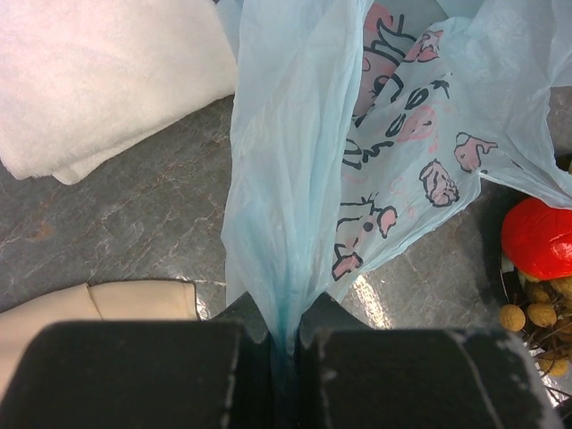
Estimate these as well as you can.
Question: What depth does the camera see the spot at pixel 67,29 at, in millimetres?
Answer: 263

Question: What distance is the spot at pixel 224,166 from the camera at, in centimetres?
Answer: 32.8

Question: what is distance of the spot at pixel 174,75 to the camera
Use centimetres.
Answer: 28.4

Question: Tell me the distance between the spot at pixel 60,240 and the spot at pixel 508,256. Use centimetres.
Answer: 41.4

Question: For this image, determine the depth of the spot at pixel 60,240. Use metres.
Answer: 0.302

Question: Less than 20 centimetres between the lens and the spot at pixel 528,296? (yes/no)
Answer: No.

